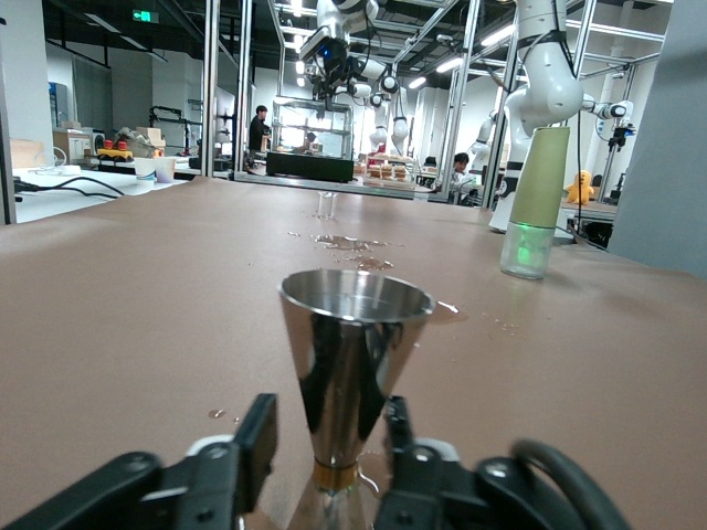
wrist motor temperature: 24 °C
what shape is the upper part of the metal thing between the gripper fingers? It's an open cone that widens towards the top.
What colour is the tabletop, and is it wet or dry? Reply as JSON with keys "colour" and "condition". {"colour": "brown", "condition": "wet in places"}
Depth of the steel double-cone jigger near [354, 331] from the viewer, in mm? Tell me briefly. Roughly 113 mm from the viewpoint.
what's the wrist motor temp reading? The wrist motor temperature reads 24 °C.
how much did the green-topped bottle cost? The photo doesn't show what the bottle cost, so I can't tell.
